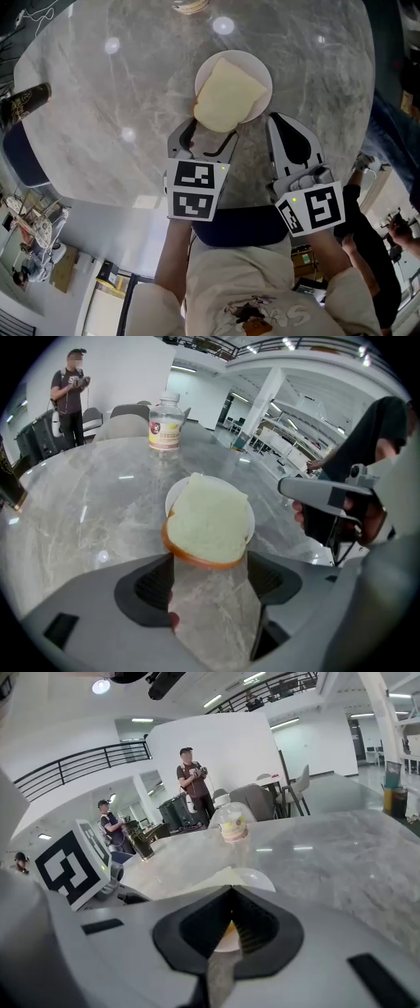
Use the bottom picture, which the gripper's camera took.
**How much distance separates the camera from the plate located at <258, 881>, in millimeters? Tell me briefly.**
The depth of the plate located at <258, 881> is 200 millimeters.

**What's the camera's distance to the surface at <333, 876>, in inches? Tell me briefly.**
The depth of the surface at <333, 876> is 5.3 inches.

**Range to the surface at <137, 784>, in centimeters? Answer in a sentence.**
The surface at <137, 784> appears at a camera distance of 386.4 centimeters.

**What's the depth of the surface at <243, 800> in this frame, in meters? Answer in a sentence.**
From where the picture was taken, the surface at <243, 800> is about 1.118 meters away.

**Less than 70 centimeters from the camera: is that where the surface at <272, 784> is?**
No

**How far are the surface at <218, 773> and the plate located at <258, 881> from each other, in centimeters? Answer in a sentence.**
Taking depth into account, the surface at <218, 773> and the plate located at <258, 881> are 315.9 centimeters apart.

